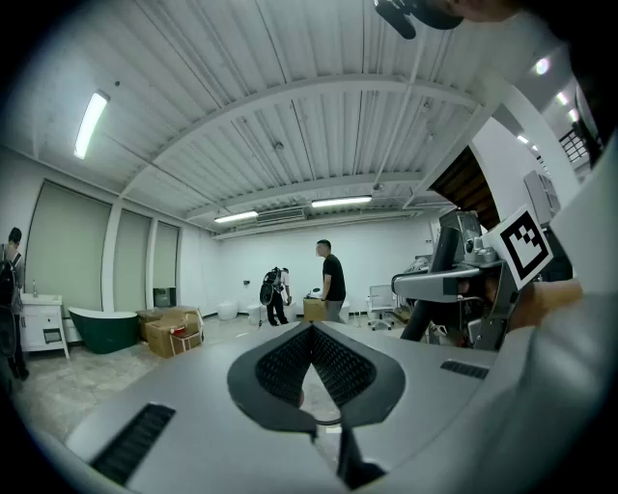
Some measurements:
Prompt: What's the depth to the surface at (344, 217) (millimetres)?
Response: About 3723 millimetres

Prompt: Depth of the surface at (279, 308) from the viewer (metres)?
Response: About 3.049 metres

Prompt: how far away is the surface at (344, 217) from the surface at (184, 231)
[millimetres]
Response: About 4427 millimetres

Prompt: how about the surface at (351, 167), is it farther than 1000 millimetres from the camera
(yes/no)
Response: Yes

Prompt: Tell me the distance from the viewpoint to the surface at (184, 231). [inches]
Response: About 132.6 inches

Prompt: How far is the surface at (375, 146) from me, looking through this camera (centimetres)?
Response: About 183.9 centimetres

